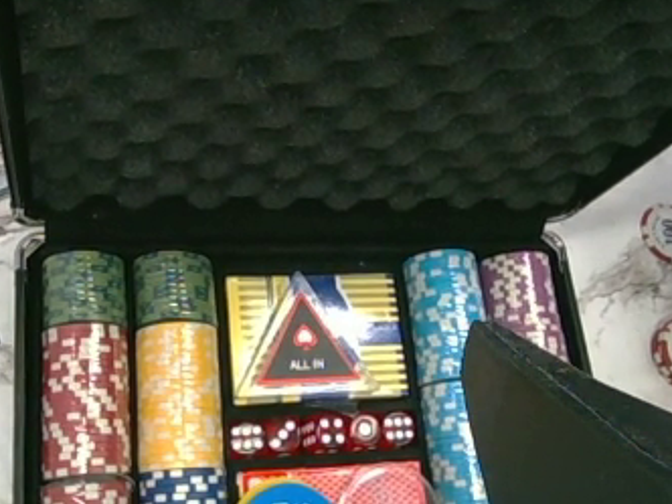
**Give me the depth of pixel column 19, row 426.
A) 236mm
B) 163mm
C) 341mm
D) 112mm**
C

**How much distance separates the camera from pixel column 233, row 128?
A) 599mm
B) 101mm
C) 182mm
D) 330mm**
D

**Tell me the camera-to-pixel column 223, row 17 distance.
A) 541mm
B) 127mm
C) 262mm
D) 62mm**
C

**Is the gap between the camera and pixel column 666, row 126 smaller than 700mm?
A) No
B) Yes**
B

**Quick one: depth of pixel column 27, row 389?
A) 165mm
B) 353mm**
B

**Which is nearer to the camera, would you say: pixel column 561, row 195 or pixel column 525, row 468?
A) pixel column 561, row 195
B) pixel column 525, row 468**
B

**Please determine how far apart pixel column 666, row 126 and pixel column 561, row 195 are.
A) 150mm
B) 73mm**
B

